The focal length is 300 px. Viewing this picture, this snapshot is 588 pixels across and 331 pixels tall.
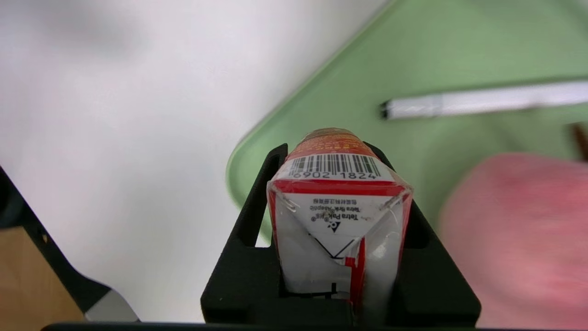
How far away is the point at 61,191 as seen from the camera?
0.275m

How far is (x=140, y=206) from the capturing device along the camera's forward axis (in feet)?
0.855

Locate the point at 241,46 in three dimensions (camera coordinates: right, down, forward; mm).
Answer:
(-46, -100, 246)

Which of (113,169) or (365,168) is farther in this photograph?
(113,169)

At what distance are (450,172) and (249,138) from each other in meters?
0.154

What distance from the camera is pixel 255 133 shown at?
240 mm

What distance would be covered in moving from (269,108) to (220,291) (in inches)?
7.50

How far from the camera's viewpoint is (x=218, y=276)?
7.0 cm

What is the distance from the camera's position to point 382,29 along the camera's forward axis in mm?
225

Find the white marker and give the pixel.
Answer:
[482,102]

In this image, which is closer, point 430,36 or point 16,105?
point 430,36

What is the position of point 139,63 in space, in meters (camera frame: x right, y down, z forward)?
(-0.139, -0.092, 0.263)

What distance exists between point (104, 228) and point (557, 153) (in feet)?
1.198

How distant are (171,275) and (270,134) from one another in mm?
148

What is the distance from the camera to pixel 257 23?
0.800ft

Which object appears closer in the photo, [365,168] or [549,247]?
[365,168]

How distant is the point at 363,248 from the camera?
0.064 meters

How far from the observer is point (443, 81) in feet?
0.712

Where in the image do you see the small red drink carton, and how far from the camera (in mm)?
(338, 202), 62 mm
